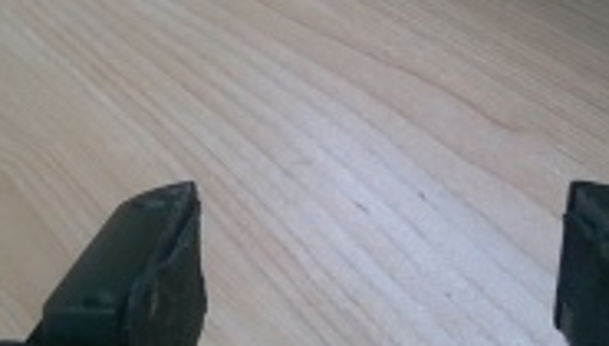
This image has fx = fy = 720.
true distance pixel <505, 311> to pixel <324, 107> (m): 0.088
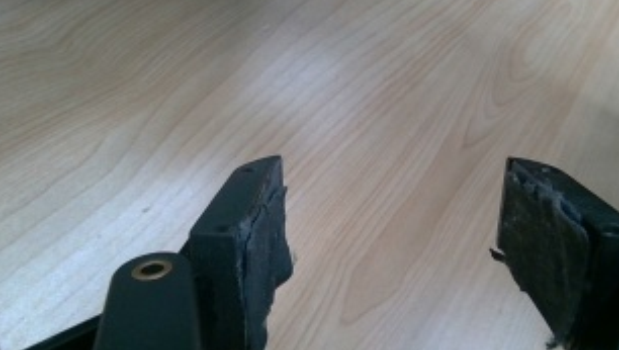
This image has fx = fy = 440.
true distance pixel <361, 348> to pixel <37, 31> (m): 0.200
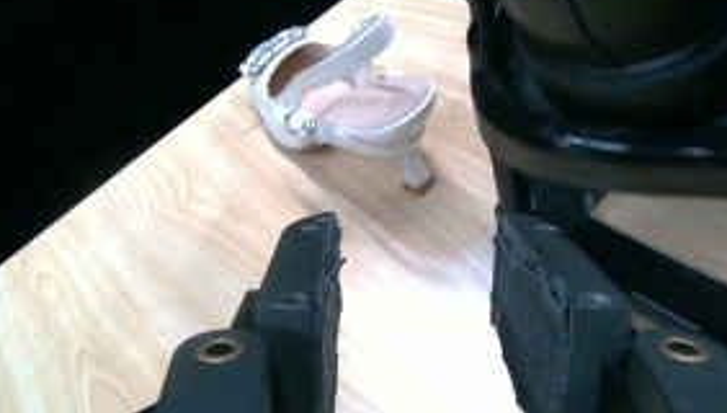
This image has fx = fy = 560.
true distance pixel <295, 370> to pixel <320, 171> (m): 0.318
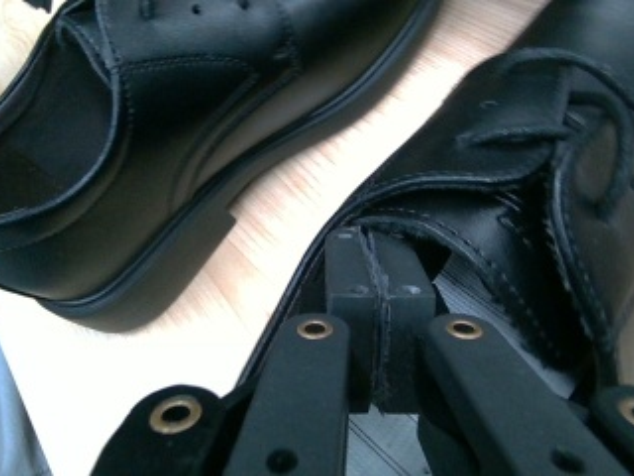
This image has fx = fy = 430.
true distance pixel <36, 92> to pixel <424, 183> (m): 0.183
